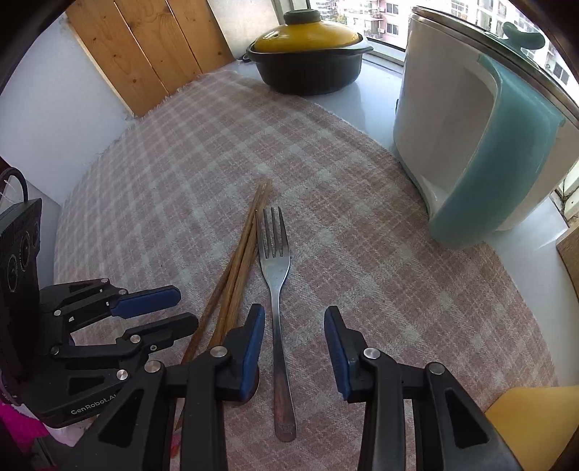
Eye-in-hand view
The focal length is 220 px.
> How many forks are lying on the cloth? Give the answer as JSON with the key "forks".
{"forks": 1}
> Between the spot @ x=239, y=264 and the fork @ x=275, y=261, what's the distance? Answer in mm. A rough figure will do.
29 millimeters
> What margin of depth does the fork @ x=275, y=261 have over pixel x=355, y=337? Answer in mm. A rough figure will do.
That's about 80 millimeters.
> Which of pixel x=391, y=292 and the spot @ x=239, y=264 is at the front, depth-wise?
The closer one is pixel x=391, y=292.
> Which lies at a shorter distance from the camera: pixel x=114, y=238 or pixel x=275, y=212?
Pixel x=275, y=212.
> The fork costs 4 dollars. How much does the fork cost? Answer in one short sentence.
The fork costs 4 dollars.
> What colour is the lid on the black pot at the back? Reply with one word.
Yellow
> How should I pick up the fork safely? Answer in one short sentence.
Grip it by the handle and keep clear of the pointed tines.
